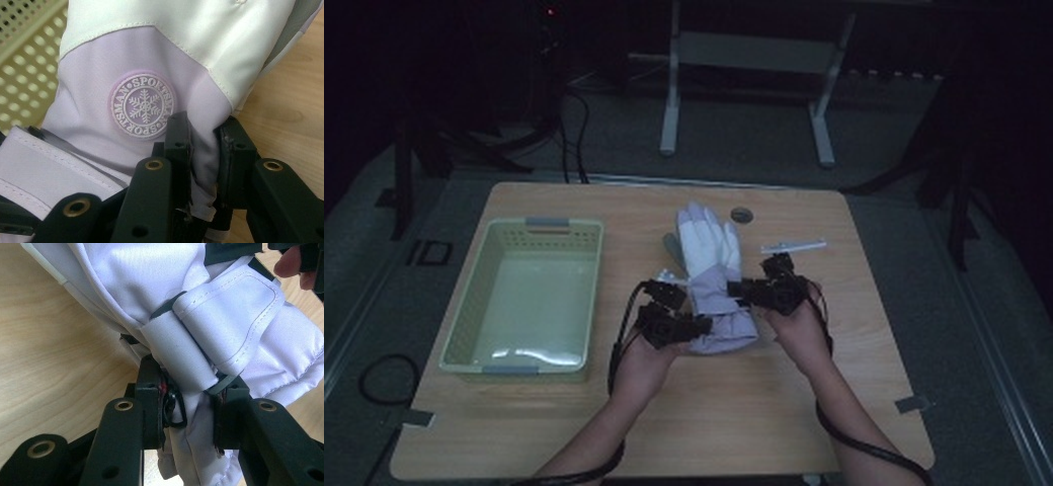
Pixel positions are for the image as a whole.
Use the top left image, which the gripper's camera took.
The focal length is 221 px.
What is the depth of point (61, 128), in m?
0.095
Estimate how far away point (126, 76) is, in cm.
8.4
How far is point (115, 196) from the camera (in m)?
0.068
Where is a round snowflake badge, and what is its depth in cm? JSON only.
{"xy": [143, 105], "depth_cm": 8.7}
